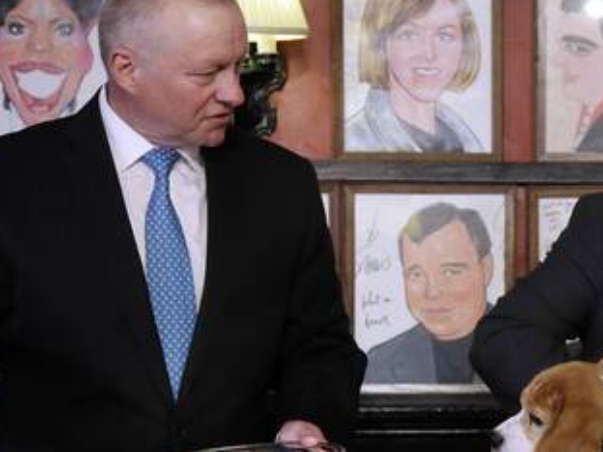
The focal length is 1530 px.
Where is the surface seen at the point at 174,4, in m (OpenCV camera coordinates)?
(-0.20, -0.35, 2.45)

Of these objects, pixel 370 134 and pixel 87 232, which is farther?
pixel 370 134

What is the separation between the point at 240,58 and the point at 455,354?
1.57m

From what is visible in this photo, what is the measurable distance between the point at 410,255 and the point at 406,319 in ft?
0.54

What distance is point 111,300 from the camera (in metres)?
2.43

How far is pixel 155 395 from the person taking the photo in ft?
7.94

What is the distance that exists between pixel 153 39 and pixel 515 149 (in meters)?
1.68

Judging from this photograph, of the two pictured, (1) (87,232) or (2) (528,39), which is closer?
(1) (87,232)

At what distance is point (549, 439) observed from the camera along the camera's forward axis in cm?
220

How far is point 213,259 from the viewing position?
2.49 meters

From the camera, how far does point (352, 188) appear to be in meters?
3.90

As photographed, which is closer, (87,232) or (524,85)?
(87,232)

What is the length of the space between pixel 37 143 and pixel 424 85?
1569mm

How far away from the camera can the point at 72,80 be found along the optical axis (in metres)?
3.88

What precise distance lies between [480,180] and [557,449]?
5.75 ft

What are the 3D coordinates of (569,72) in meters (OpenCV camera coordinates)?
(0.69, -0.40, 3.91)

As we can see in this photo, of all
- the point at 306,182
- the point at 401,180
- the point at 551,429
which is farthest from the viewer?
the point at 401,180

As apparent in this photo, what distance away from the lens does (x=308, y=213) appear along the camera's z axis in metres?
2.66

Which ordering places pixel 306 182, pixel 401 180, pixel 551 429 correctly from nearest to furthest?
1. pixel 551 429
2. pixel 306 182
3. pixel 401 180

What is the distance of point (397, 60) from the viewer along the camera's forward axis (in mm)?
3908

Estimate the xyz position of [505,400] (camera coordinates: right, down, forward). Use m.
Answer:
(0.33, 0.28, 2.46)

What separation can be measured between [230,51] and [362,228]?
1476 millimetres

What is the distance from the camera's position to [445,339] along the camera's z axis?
3.89 m
